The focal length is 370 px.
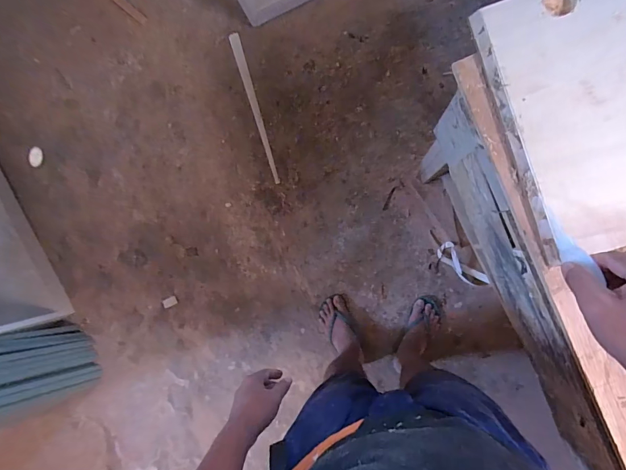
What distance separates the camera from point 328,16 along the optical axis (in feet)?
4.210

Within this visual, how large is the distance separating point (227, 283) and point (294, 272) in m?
0.259

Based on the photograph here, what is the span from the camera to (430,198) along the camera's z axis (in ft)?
4.006

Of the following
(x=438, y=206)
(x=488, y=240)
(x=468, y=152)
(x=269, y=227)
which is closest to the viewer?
(x=468, y=152)

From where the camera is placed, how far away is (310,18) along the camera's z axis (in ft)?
4.262

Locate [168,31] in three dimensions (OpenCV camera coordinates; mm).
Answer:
(-508, -727, 1353)

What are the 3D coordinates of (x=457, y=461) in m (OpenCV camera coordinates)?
(0.105, 0.164, 0.257)

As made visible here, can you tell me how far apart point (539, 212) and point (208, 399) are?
1389 millimetres

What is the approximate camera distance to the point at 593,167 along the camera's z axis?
1.342 ft

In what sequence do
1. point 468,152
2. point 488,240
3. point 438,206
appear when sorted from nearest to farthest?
point 468,152 < point 488,240 < point 438,206

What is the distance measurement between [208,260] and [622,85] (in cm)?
126.7

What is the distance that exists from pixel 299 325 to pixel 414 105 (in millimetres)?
881

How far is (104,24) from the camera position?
1.407m

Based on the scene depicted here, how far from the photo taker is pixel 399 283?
50.18 inches

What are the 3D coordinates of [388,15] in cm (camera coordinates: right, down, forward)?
(26.1, -75.4, 123.6)

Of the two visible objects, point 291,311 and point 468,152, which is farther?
point 291,311

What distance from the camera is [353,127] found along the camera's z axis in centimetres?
128.5

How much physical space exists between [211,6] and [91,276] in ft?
3.531

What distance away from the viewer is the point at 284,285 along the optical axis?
1.349 m

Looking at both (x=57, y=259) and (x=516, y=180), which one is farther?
(x=57, y=259)

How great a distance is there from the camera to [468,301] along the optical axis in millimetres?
1253

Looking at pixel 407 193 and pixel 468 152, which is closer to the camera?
pixel 468 152

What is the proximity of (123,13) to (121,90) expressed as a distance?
0.896ft
